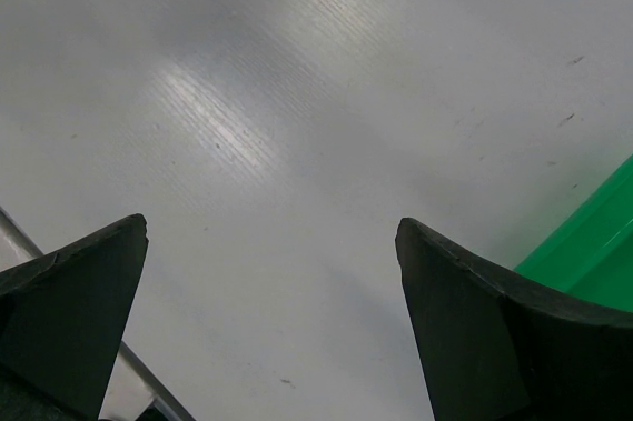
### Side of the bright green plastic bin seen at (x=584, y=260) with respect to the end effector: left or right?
Looks like right.

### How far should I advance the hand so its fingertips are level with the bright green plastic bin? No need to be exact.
About 4 centimetres, forward only.

